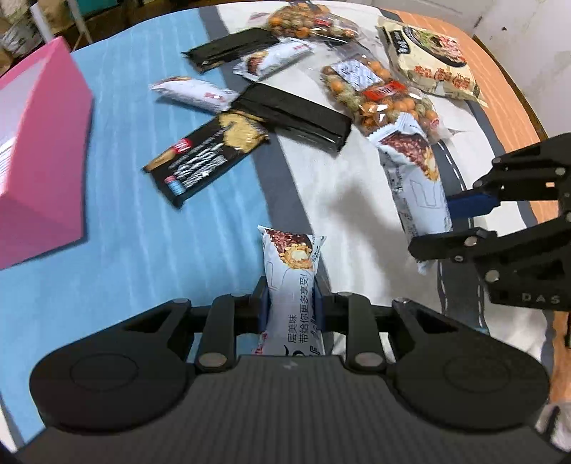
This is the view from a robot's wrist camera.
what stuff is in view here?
there are wrapped snack bars, clear bags of round brown snacks, a pink box and black robot grippers, with a striped cloth underneath.
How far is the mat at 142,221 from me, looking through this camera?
21.8 centimeters
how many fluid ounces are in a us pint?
there are 16 us fluid ounces in a us pint.
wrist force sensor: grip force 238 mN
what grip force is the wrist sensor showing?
238 mN
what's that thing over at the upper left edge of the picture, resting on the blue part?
it's a pink box that's partly cut off by the edge of the picture.
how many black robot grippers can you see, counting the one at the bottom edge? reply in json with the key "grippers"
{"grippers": 2}
